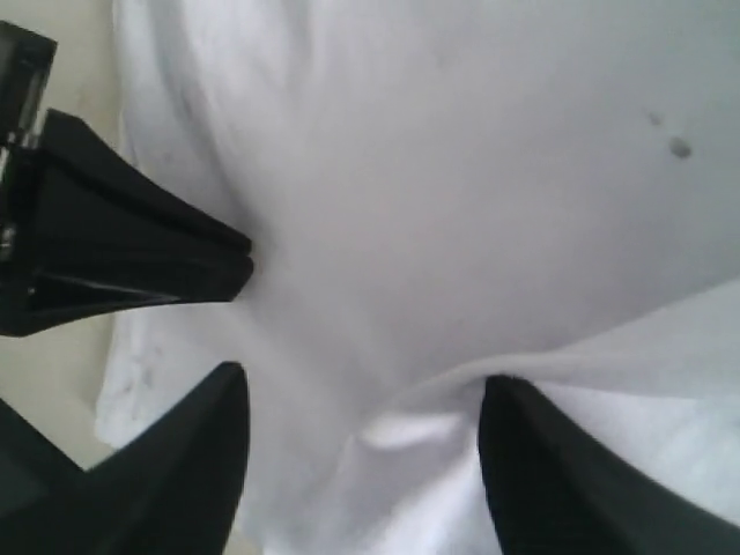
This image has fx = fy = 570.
> Project the fingertip-to-fabric seen at (474, 187) vector onto the approach axis: how long is it, in inches?
2.0 in
> the move, not forward, that aims the claw at the fabric seen at (474, 187), in inches?
right 1.2 in and up 1.3 in
